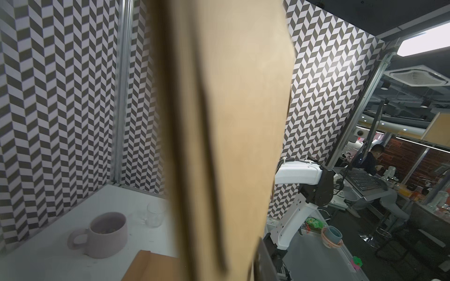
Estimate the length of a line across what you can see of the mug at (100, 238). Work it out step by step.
True size ≈ 11.4 cm
Opposite edges: (91, 222), (111, 255)
Size in pixels = √((111 − 91)² + (255 − 222)²) = 39 px
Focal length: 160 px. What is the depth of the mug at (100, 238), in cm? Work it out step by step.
Distance = focal length × true size / size in pixels = 160 × 11.4 / 39 = 46.8 cm
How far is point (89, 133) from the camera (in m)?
0.581
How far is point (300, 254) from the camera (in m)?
0.725
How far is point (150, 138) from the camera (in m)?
0.737
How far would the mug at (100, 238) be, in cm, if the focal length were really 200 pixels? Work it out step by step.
Distance = focal length × true size / size in pixels = 200 × 11.4 / 39 = 58.5 cm
